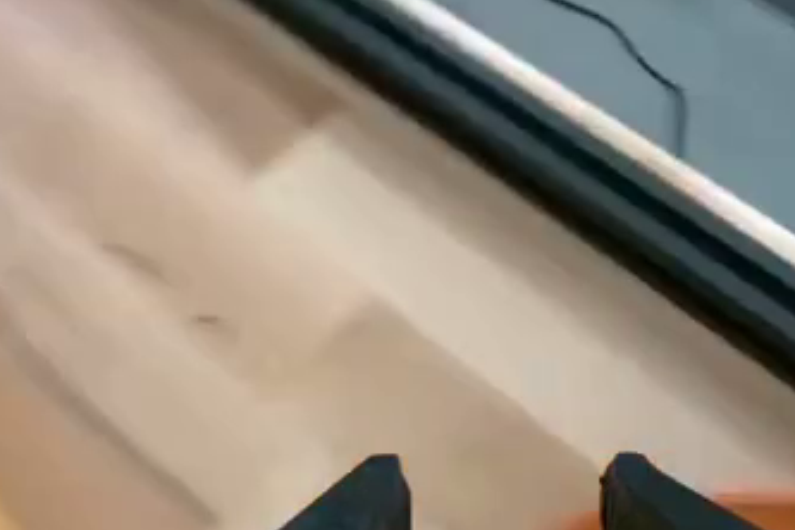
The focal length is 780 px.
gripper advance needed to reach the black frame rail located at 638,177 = 4.8 inches
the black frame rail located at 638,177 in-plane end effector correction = 1.7 inches right and 1.1 inches up
